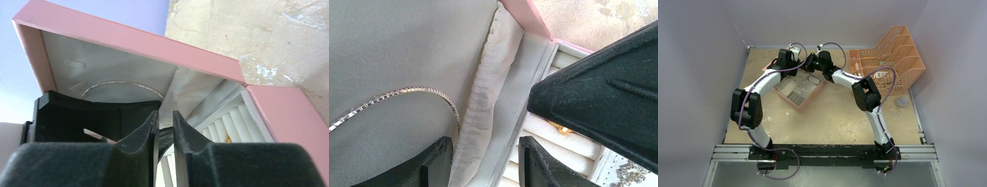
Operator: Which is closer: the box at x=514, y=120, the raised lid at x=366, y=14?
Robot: The raised lid
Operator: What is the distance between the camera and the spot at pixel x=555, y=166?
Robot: 9.7 centimeters
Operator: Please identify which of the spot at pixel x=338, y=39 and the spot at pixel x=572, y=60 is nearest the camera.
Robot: The spot at pixel x=338, y=39
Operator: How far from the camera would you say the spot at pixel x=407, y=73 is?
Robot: 10.3 centimeters
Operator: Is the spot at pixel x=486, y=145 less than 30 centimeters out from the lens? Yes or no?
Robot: Yes
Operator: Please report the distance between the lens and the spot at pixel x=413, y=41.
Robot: 9.8 centimeters
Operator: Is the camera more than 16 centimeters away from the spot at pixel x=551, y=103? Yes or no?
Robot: No
